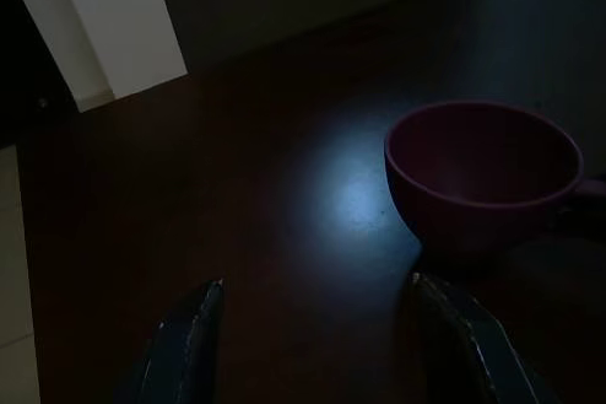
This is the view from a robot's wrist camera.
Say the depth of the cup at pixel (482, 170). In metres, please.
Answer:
0.296 m.
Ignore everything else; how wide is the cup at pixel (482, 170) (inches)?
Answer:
3.6 in.
